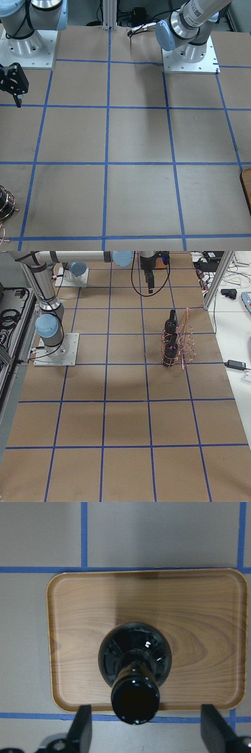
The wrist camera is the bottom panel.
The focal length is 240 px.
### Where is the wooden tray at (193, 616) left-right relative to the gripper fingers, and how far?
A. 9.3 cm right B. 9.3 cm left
A

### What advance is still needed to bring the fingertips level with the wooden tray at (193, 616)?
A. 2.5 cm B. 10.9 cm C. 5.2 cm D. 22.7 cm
D

